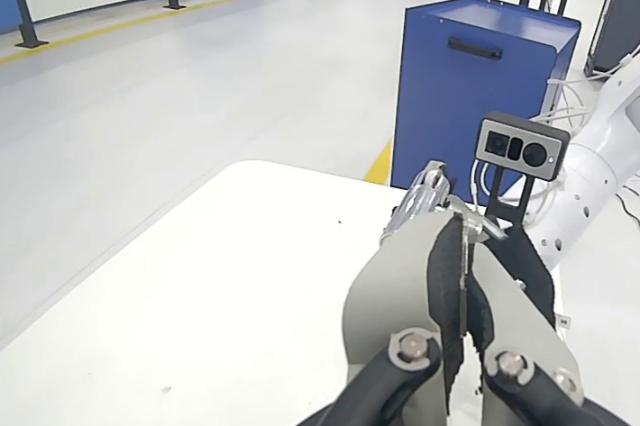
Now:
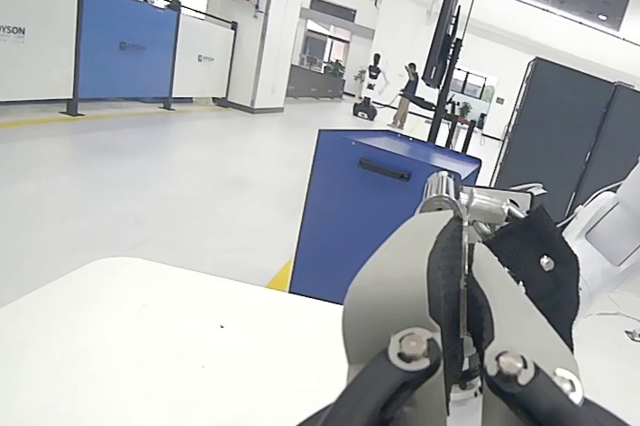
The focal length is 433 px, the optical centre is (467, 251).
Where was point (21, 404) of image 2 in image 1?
[198, 294]
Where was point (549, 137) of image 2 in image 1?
out of view
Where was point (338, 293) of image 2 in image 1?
hidden
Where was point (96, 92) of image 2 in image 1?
out of view
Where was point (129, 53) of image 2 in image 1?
out of view
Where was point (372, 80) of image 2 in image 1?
out of view
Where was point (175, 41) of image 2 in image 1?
out of view
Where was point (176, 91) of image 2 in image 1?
out of view
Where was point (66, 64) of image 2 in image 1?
out of view
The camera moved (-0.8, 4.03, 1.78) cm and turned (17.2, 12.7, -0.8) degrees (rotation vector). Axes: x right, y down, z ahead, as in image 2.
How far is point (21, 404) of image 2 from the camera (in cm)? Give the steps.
In image 1: (198, 294)
Lens distortion: too large to triangulate
Depth ~ 37.9 cm
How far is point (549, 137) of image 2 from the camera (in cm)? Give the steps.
In image 1: out of view, so can't triangulate
Depth ~ 391.1 cm
